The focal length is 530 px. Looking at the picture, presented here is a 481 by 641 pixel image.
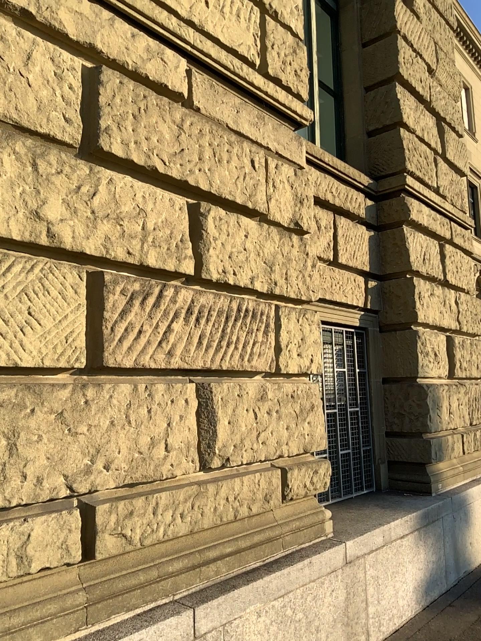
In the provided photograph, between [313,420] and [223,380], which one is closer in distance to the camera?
[223,380]

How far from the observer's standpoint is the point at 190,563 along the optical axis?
2.60 metres

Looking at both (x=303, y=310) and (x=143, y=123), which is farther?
(x=303, y=310)

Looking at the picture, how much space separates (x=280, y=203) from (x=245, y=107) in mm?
660

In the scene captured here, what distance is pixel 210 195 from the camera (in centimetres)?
305

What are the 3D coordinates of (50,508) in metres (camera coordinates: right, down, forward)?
(-0.74, 0.76, 2.08)

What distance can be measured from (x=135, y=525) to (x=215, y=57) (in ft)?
8.78

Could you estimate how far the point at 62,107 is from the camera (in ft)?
7.90

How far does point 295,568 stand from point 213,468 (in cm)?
82

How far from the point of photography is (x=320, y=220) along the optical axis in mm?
4484

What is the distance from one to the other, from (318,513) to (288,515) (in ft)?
1.01

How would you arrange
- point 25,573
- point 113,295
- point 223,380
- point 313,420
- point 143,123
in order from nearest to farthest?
point 25,573 → point 113,295 → point 143,123 → point 223,380 → point 313,420

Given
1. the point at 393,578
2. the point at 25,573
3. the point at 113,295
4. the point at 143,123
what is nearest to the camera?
the point at 25,573

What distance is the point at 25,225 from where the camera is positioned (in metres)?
2.13

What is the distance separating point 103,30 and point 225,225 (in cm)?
117

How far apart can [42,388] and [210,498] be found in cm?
111

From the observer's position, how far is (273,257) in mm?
3441

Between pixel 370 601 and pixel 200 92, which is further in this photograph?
pixel 370 601

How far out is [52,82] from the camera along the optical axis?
2.38m

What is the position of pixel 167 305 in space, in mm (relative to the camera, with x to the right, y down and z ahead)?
(-354, -40, 2631)

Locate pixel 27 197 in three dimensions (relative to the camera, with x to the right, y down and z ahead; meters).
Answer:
(-0.85, -0.47, 2.15)

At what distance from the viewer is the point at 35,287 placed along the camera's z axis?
2109 mm

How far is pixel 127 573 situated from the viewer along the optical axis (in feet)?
7.64
